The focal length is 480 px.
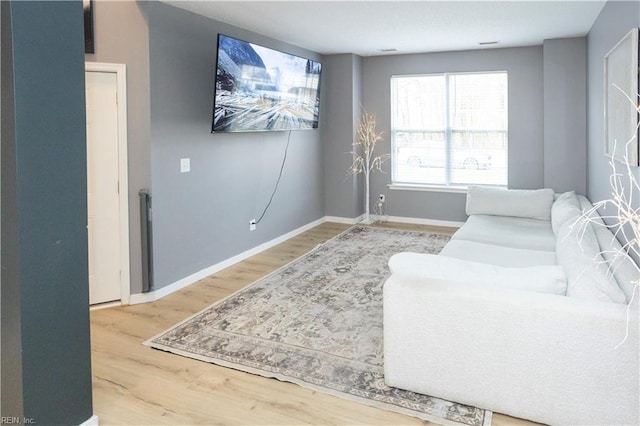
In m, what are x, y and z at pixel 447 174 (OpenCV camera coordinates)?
(1.83, -0.55, 6.93)

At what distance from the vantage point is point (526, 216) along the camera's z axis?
16.9 feet

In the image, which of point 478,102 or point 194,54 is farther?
point 478,102

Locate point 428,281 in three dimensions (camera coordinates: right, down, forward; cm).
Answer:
(55, 35, 243)

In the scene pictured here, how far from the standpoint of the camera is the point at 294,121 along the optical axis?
5.63m

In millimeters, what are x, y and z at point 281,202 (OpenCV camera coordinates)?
(-484, -132, 6066)

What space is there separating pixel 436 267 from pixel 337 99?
16.0 feet

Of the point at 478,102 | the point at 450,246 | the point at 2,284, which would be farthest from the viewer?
the point at 478,102

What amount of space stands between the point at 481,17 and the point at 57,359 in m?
4.40

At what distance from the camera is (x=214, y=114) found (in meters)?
4.25

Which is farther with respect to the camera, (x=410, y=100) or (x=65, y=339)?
(x=410, y=100)

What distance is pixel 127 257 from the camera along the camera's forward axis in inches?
157

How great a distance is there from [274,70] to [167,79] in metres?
1.25

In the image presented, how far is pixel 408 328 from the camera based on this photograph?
8.02 ft

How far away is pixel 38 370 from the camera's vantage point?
2023 millimetres

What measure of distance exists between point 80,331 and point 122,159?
2.01 m

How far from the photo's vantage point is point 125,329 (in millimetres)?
3494

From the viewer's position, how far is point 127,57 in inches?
150

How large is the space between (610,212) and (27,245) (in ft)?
13.3

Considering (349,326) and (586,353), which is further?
(349,326)

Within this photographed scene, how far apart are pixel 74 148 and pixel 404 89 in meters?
5.59

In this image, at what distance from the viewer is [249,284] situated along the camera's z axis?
445 cm

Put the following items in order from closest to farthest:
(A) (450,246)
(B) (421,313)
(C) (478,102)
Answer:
(B) (421,313), (A) (450,246), (C) (478,102)
